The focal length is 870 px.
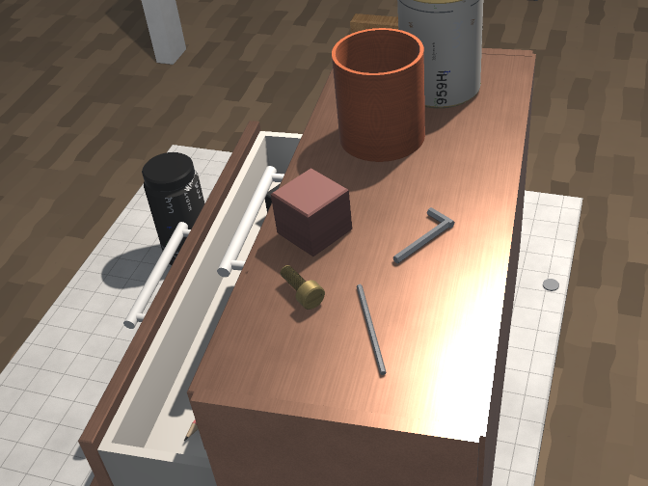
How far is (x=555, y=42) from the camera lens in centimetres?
265.9

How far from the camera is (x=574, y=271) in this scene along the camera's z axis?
1925 mm

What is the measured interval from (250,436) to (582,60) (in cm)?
226.1

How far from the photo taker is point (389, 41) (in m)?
0.738

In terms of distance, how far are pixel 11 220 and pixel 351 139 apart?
1722mm

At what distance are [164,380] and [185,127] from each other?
70.91 inches

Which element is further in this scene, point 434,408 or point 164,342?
point 164,342

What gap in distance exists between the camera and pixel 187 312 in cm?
80.1

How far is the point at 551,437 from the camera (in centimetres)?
161.1

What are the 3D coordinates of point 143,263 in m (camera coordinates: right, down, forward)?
(-0.218, 0.025, 1.054)

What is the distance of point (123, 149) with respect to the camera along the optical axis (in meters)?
2.435

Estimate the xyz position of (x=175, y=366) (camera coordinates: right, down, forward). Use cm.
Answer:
(-13.3, 11.2, 78.7)

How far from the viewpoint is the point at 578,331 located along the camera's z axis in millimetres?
1796

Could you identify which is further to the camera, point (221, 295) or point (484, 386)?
point (221, 295)

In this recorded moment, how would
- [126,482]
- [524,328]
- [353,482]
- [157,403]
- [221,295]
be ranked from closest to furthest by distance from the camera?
[353,482] < [126,482] < [157,403] < [221,295] < [524,328]

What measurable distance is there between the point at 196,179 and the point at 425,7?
366 mm

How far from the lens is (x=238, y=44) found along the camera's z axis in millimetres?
2821

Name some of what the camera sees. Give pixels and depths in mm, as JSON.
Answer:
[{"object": "bolt", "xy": [304, 288], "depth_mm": 605}, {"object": "cube", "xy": [311, 211], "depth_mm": 630}, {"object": "hex key", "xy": [426, 236], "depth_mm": 651}, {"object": "mug", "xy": [383, 99], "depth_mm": 694}]
